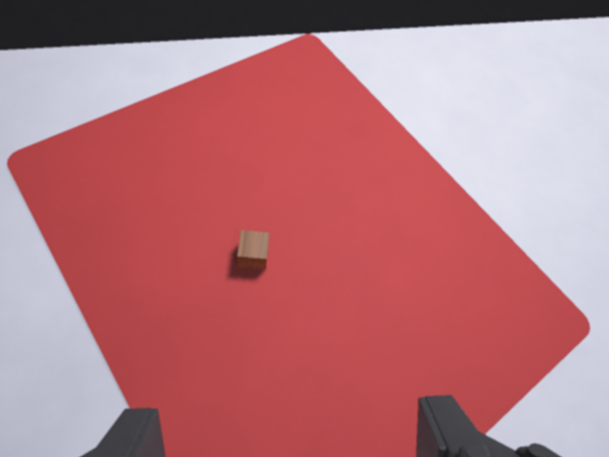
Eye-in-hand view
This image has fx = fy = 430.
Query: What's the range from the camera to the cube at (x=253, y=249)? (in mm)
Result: Somewhere near 359 mm.
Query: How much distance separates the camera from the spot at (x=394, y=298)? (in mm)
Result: It's about 379 mm away.
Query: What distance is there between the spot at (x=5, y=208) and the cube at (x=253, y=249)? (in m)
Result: That's roughly 0.226 m.
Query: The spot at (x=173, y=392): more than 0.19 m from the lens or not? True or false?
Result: True
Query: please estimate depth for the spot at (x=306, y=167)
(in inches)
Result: 17.0 in from the camera.
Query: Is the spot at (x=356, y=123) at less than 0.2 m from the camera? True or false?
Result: False
